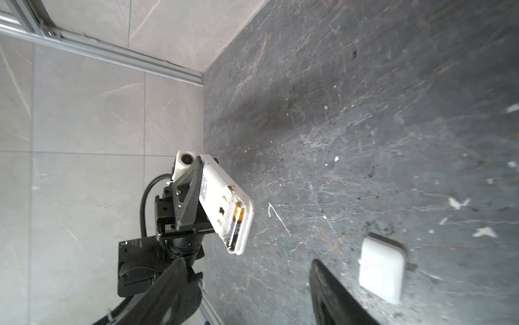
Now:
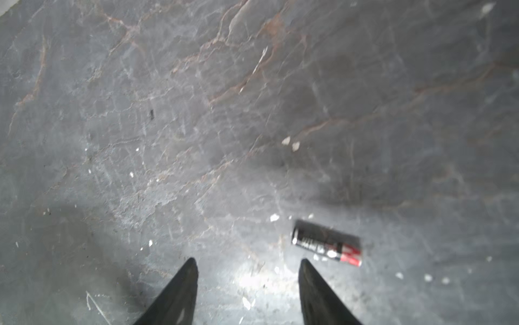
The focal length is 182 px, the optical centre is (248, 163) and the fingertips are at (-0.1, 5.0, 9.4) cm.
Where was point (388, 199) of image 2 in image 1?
out of view
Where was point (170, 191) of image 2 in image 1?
[365, 111]
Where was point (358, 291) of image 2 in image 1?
out of view
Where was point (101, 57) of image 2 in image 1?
[311, 28]
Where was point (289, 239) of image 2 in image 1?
out of view
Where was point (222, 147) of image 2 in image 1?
[438, 56]
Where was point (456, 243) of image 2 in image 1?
out of view
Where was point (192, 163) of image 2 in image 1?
[395, 81]
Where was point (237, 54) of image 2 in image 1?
out of view
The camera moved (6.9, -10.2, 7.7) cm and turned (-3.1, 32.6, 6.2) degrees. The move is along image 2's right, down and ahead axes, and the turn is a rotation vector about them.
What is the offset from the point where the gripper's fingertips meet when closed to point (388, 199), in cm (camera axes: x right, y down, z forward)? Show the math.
Same point in image 1: out of view, so can't triangulate
Depth ≈ 10.9 cm
Right of the camera ≈ 8.4 cm
Down from the camera ≈ 2.0 cm
Offset = (right, down, depth) − fingertips = (8.4, 2.0, 10.9) − (-0.1, 5.0, 9.4) = (8.5, -3.0, 1.5) cm
Would closing now pinch that exact spot? no
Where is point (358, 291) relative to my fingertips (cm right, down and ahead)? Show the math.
Same point in image 1: out of view, so can't triangulate
Depth ≈ 11.9 cm
Right of the camera ≈ 7.3 cm
Down from the camera ≈ 7.9 cm
Offset = (right, down, depth) − fingertips = (7.3, 7.9, 11.9) − (-0.1, 5.0, 9.4) = (7.4, 2.9, 2.5) cm
Would closing now pinch that exact spot? no
